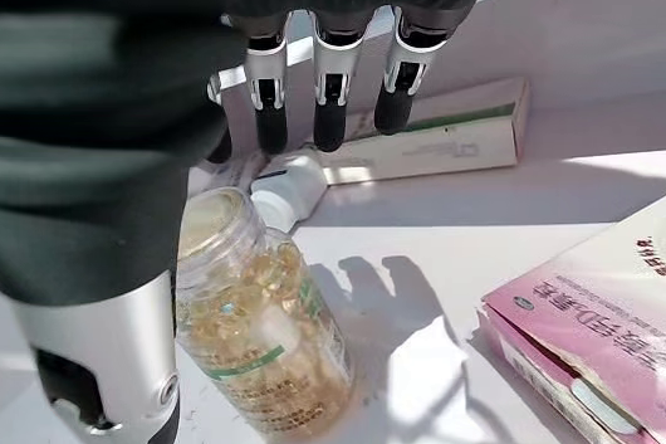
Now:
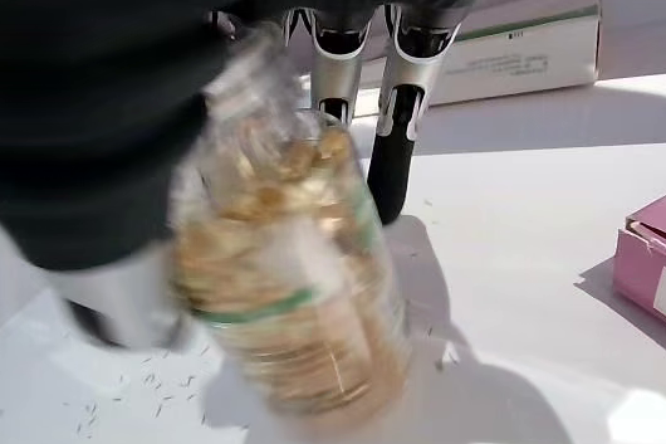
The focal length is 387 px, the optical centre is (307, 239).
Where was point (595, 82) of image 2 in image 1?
[517, 164]
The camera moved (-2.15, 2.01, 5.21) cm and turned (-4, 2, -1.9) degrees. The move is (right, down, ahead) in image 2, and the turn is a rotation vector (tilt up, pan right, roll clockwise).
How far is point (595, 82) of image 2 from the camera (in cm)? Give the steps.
In image 1: (517, 164)
Lens distortion: small
With the camera's turn undone = (517, 164) rotated by (4, -2, 1.9) degrees = (506, 144)
Shift in x = 506 − 595 = -89 px
Pixels from centre = 506 − 307 = 199 px
Depth = (focal length × move right − pixels from centre × move ahead) ÷ shift = (387 × (-2.15) − 199 × 5.21) ÷ (-89) = (-832.05 − 1036.79) ÷ (-89) = -1868.84 ÷ (-89) = 21.0 cm
